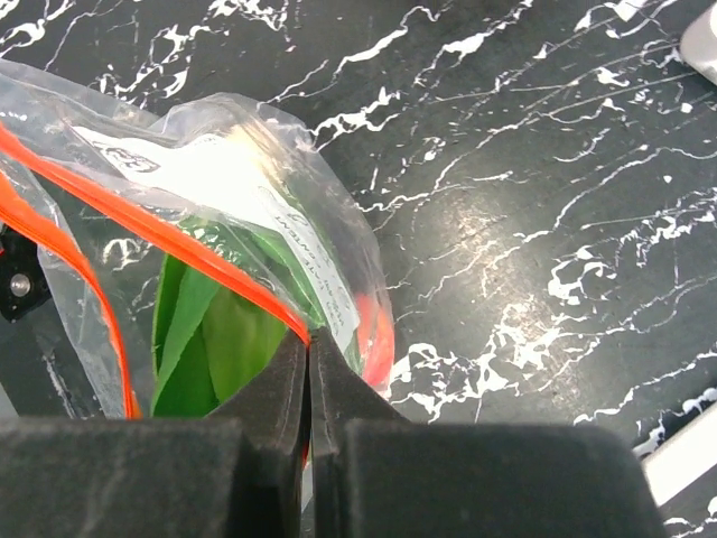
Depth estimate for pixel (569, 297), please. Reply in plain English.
The image puts pixel (569, 297) at a depth of 36.5cm.

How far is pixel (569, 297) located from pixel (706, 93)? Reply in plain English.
From pixel (569, 297) to pixel (706, 93) it is 16.3cm.

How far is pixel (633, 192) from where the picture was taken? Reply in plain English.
The distance between the camera and pixel (633, 192) comes out to 35.8cm.

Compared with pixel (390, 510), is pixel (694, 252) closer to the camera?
no

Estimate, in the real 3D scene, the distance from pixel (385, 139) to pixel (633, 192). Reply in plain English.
The real-world distance between pixel (385, 139) and pixel (633, 192) is approximately 17.8cm.

